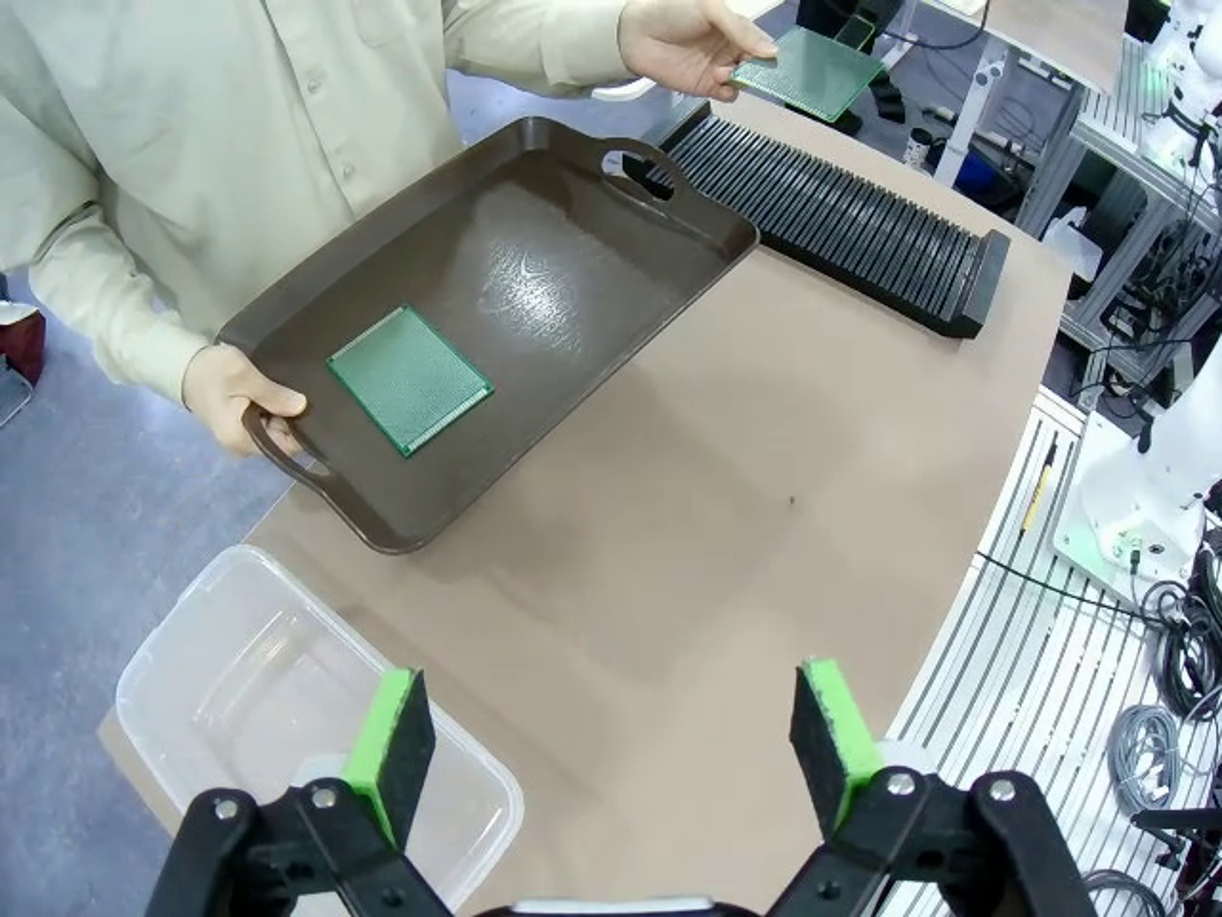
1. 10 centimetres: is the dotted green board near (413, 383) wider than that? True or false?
false
